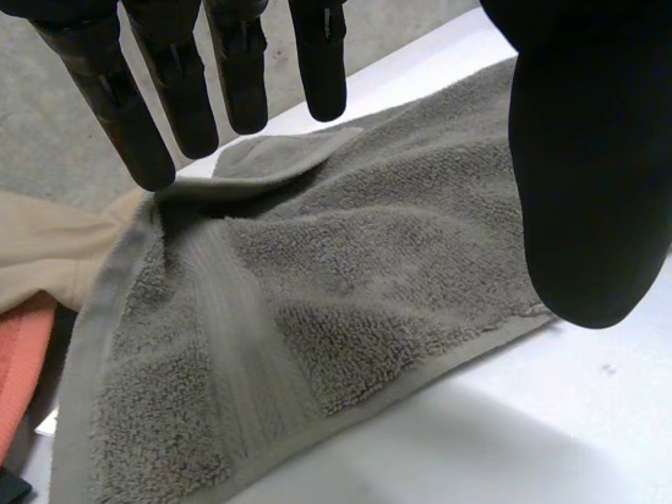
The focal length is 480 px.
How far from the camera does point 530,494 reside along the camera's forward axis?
133 millimetres

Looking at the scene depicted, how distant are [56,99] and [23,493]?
508 millimetres

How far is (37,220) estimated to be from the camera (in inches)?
16.27

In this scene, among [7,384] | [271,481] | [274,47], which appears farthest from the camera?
[274,47]

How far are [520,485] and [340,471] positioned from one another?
0.182ft

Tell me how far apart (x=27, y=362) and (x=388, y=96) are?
448 mm

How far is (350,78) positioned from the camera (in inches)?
30.00

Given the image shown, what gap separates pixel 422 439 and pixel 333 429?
31 mm

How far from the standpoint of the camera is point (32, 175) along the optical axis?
1.832 feet

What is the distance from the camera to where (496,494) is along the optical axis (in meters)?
0.14

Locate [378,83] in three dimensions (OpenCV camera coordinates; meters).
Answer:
(0.056, -0.221, 0.639)

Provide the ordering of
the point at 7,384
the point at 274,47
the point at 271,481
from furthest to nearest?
the point at 274,47 → the point at 7,384 → the point at 271,481

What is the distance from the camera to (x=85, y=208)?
23.54 inches

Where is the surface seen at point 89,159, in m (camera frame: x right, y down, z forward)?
(-0.305, -0.114, 0.591)

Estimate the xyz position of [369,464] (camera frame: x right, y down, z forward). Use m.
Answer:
(0.011, 0.070, 0.156)

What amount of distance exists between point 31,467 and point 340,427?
0.14 metres

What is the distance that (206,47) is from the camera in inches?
25.46

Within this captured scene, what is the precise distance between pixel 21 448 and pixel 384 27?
0.79 meters

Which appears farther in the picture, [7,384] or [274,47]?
[274,47]

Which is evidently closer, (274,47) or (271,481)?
(271,481)

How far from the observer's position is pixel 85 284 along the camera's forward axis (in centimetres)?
25.9

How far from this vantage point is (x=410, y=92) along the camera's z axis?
1.727 ft
